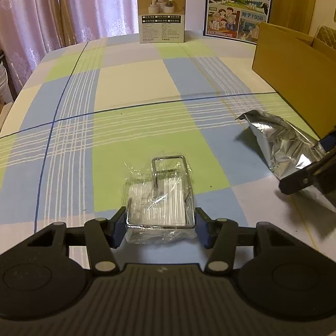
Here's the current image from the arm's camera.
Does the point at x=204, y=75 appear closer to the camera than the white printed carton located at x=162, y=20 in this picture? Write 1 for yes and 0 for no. 1
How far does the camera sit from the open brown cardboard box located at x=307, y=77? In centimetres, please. Approx. 24.0 centimetres.
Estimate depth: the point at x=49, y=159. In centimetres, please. Approx. 22.3 centimetres.
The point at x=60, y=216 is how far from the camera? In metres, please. Approx. 0.176 metres.
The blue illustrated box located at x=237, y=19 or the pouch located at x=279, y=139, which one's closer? The pouch.
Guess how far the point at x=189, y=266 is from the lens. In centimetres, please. Approx. 6.2 centimetres.
